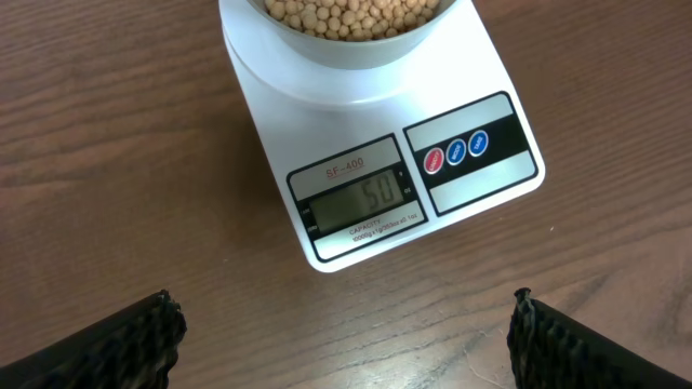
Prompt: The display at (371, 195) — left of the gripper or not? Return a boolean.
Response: False

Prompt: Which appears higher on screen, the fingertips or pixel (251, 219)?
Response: Pixel (251, 219).

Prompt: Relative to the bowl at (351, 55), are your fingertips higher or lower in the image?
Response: Lower.

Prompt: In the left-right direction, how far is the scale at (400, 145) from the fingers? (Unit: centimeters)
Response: Right: 3.1 cm.

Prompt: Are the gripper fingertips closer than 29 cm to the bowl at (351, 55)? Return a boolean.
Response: True

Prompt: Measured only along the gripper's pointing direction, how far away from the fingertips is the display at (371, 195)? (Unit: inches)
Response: 4.4 in.

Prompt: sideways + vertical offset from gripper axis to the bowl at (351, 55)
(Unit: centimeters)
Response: Right: 0.2 cm, up: 5.8 cm.

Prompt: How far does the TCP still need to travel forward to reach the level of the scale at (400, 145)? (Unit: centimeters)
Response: 12.8 cm.

